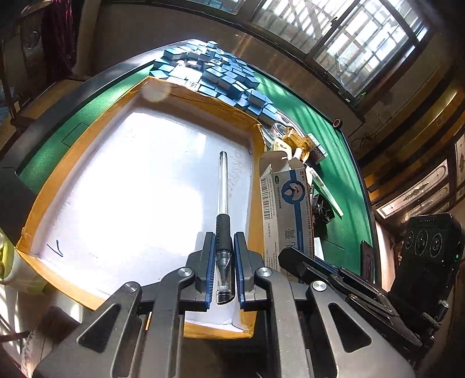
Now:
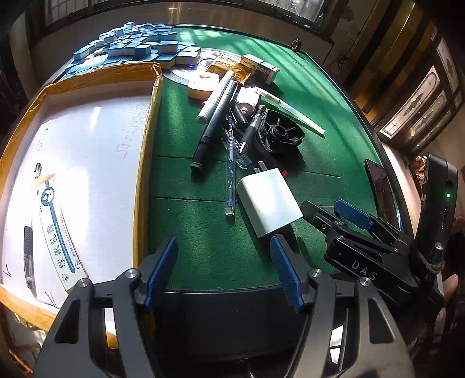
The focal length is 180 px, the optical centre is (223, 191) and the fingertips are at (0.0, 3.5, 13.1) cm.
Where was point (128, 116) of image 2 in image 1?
[229, 160]
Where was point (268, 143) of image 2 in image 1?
[314, 217]
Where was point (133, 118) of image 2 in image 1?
[233, 164]
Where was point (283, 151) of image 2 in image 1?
[318, 223]
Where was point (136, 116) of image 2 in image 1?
[236, 163]
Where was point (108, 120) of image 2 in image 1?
[212, 154]
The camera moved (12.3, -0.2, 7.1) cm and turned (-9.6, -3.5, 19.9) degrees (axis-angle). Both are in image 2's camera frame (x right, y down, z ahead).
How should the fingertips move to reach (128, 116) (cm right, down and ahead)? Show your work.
Match in image 1: (229, 160)
Lens distortion: too large to triangulate
Estimated depth ≈ 19.0 cm
Right of the camera ≈ -12.1 cm
Down from the camera ≈ -9.4 cm
Offset = (right, down, depth) - fingertips = (-12.1, -9.4, 19.0) - (0.0, 3.5, 13.1) = (-12.1, -12.9, 5.9) cm
Between the fingers? no
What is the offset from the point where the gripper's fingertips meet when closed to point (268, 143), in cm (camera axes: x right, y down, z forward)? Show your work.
Match in image 1: (314, 217)
Lens distortion: too large to triangulate
Estimated depth ≈ 20.7 cm
Right of the camera ≈ 5.4 cm
Down from the camera ≈ -5.7 cm
Offset = (right, down, depth) - fingertips = (5.4, -5.7, 20.7) - (0.0, 3.5, 13.1) = (5.4, -9.2, 7.6) cm
Between the fingers? no
